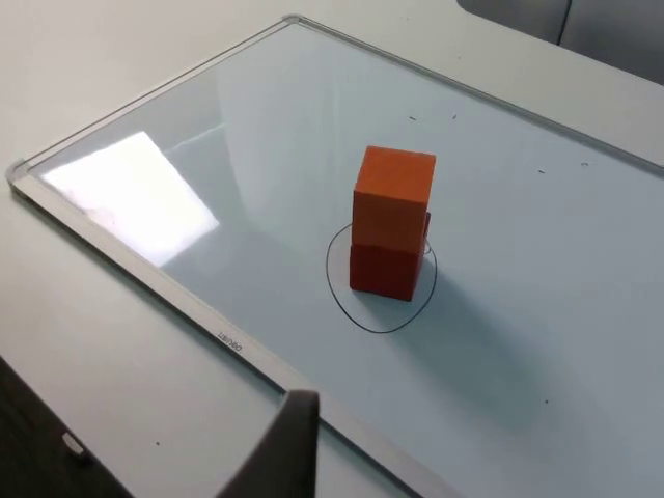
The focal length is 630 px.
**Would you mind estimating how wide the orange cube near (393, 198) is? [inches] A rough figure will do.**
2 inches

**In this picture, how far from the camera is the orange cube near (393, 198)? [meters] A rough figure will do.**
0.41 meters

